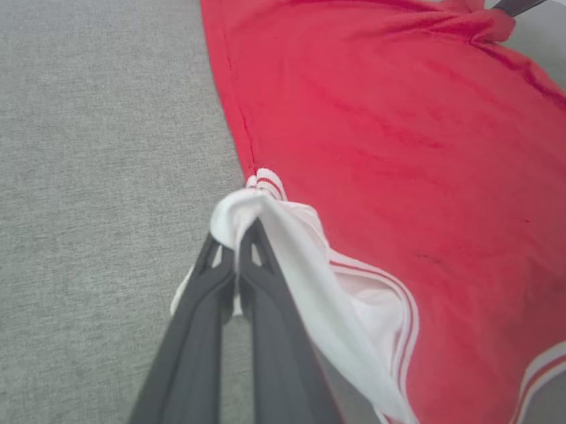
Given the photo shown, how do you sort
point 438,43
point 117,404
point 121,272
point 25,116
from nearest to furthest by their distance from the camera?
1. point 117,404
2. point 121,272
3. point 25,116
4. point 438,43

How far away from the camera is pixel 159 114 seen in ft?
0.698

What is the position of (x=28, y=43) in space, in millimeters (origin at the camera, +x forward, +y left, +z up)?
(221, 192, 128)

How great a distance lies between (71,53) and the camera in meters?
0.225

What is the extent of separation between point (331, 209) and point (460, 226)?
0.289ft

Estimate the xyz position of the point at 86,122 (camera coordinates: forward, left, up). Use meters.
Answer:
(0.197, 0.126, 0.058)

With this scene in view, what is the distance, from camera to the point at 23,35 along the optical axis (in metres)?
0.226

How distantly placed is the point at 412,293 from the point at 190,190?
0.140 m

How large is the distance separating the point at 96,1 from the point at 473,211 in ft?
1.154

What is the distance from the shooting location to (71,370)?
14.0 cm

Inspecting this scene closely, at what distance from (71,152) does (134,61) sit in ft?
0.308

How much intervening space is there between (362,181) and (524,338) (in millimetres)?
129

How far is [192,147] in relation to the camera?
20.6cm

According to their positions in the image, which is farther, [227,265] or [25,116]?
[25,116]

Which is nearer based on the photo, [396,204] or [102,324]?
[102,324]

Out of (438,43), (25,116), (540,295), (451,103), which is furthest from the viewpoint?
(438,43)

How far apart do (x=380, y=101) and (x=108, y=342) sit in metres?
0.250

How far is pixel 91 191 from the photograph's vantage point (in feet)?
0.581

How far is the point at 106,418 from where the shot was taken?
13.8 centimetres

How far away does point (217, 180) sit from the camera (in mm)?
199

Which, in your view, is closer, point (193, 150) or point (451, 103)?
point (193, 150)

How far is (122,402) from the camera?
0.141 m

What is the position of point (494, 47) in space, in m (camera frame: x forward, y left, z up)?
(0.349, -0.220, 0.172)
